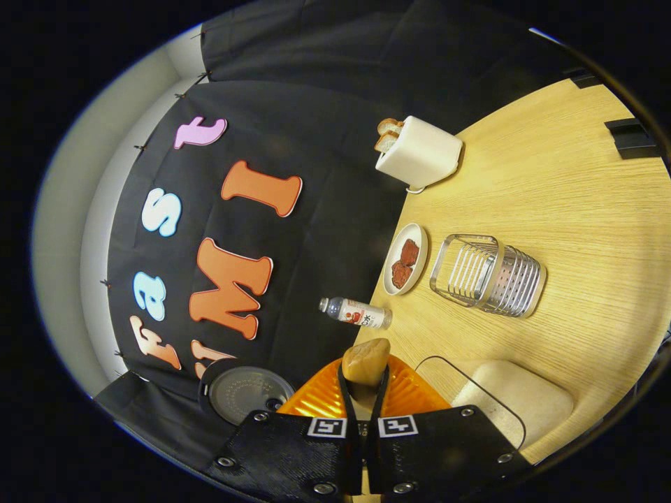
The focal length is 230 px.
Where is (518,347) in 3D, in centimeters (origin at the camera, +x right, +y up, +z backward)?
(22.2, -13.6, -18.2)

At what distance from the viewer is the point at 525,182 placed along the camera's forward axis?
239 mm

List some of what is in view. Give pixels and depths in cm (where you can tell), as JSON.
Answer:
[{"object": "white plate", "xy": [392, 268], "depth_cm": 65.6}, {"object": "wooden spoon", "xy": [366, 361], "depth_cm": 10.5}, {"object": "toaster", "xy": [420, 155], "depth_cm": 42.5}, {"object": "tabletop", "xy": [574, 181]}, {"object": "chopstick holder", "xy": [491, 276]}]

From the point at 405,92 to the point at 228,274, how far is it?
3.324 feet

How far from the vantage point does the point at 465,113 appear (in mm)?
578

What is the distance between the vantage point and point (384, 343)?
0.115 m

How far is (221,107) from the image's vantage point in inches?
27.68

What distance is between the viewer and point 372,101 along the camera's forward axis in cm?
72.0

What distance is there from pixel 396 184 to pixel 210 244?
2.451 feet

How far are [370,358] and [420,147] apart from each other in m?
0.472

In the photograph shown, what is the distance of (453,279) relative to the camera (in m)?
0.382

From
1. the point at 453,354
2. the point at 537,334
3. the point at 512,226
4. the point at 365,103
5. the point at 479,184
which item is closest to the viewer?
the point at 537,334

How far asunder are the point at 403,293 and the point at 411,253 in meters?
0.124

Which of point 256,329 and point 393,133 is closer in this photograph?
point 393,133

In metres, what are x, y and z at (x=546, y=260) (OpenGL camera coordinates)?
(0.256, -0.012, -0.184)

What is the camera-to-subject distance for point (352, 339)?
2.738ft

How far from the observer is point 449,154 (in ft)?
1.354

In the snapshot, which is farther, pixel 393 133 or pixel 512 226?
pixel 393 133
